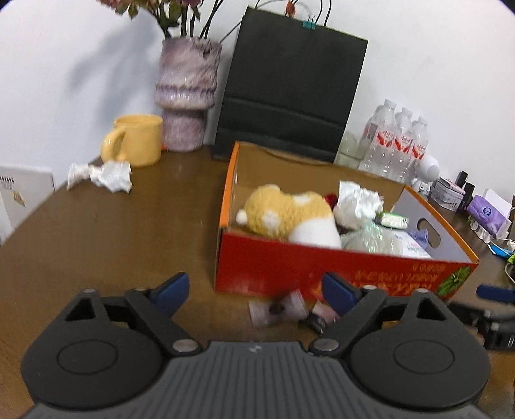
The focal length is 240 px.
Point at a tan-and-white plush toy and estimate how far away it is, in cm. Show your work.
Pixel: (303, 219)
Opposite edges: (244, 206), (334, 223)
Size in pixels = √((334 - 244)² + (223 - 206)²) = 92 px
Real size ≈ 10.2 cm
Distance = focal length × real size / size in pixels = 240 × 10.2 / 92 = 26.6 cm
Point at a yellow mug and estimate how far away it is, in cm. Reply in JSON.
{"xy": [135, 140], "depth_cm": 35.6}
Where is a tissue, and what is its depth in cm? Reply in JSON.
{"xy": [113, 175], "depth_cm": 31.3}
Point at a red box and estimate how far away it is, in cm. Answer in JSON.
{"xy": [253, 265], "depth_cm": 18.3}
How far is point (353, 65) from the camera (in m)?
0.38
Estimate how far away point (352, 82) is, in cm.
40.0
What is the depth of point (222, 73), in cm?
47.3
